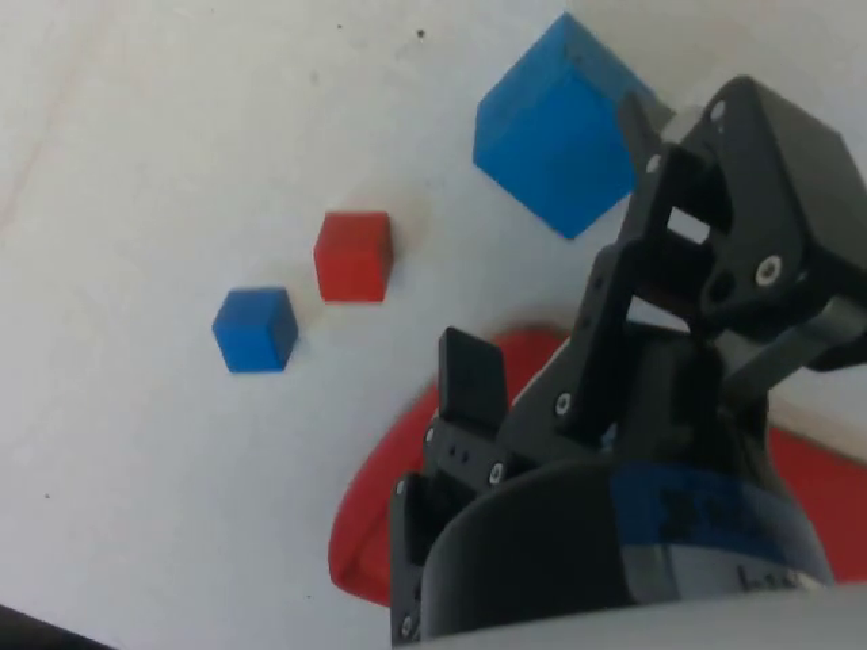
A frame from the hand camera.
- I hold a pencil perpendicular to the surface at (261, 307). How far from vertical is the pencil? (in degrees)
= 89
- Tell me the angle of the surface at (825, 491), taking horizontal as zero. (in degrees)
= 4
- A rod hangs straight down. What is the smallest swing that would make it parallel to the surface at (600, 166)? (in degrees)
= 88
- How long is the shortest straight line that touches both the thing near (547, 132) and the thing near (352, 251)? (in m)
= 0.065
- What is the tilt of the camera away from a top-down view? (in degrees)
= 40
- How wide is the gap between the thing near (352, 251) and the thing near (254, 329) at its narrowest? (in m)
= 0.033
